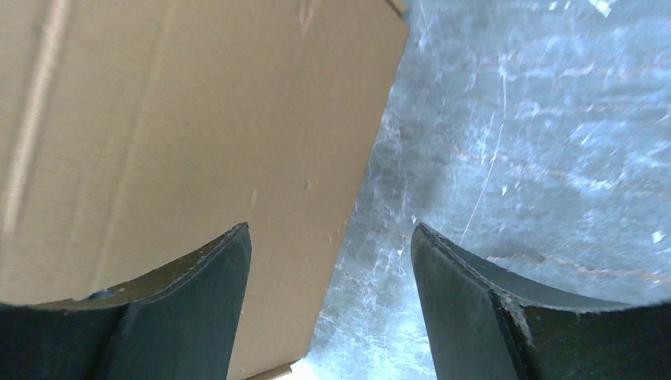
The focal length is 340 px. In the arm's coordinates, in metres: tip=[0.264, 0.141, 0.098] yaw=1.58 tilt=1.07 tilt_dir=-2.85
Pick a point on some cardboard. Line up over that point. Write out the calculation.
Cardboard: pixel (191, 108)
Spot straight below the gripper: (395, 230)
Error right in the image ~ -0.044 m
Error up in the image ~ 0.049 m
Image right, in the arm's axes = (cos(yaw), sin(yaw)) = (cos(1.58), sin(1.58)) = (-0.009, 1.000)
Image up, in the arm's axes = (-sin(yaw), cos(yaw)) = (-1.000, -0.009)
Move = error right * image right + error up * image up = -0.044 * (-0.009, 1.000) + 0.049 * (-1.000, -0.009) = (-0.049, -0.044) m
Goal = tip + move = (0.264, 0.141) + (-0.049, -0.044) = (0.215, 0.097) m
Distance to move = sqrt((-0.049)**2 + (-0.044)**2) = 0.066 m
Already lined up (within 0.02 m)? 0.066 >= 0.02, so no
